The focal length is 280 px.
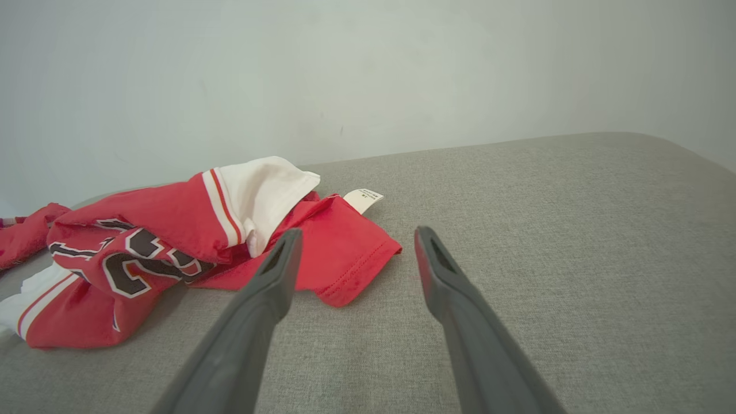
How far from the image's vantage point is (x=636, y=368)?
14.8cm

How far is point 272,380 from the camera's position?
0.575 feet

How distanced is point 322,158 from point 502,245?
19.01 inches

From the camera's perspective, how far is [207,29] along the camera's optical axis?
519 mm

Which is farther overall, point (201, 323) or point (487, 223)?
point (487, 223)

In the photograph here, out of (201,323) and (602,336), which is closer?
(602,336)

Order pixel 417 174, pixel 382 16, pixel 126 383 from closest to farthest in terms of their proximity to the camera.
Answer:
pixel 126 383 < pixel 417 174 < pixel 382 16

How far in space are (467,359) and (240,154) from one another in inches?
27.18

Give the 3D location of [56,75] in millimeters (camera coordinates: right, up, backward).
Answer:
(-702, 295, -592)

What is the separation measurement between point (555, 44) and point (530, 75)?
6.0 cm

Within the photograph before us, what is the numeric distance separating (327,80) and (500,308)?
50.9cm

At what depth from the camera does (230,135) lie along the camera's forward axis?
634 mm

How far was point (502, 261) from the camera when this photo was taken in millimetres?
218

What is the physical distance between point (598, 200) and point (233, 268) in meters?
0.342

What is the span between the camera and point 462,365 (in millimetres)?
67

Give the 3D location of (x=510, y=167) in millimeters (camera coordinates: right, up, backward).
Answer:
(176, 47, -341)

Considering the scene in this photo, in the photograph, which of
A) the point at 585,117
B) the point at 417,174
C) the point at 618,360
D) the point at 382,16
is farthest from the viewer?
the point at 585,117

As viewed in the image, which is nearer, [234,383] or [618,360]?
[234,383]

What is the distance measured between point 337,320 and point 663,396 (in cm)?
18.9

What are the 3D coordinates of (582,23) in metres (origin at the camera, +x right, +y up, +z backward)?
(0.371, 0.312, -0.461)

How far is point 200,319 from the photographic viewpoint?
0.720ft

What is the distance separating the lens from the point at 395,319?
193 mm

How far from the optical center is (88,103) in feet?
2.039
